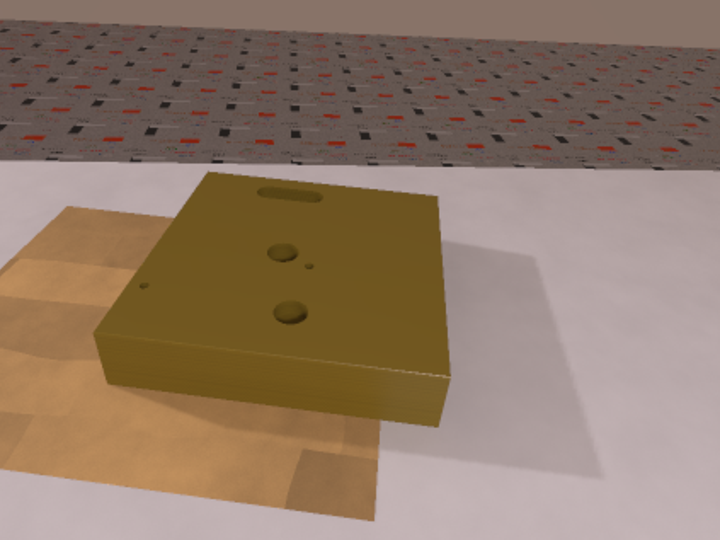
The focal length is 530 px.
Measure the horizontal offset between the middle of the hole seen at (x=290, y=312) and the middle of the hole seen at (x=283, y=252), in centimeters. ~6.5 cm.
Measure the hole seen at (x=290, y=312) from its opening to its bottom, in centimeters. ~1.2 cm.
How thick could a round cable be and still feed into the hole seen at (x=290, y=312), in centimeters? ~2.3 cm.
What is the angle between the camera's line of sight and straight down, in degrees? ~52 deg.
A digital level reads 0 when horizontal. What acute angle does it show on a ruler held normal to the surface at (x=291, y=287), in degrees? ~90 deg.
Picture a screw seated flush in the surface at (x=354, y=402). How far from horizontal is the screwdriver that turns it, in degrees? ~0 deg.
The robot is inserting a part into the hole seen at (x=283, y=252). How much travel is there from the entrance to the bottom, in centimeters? ~1.4 cm.
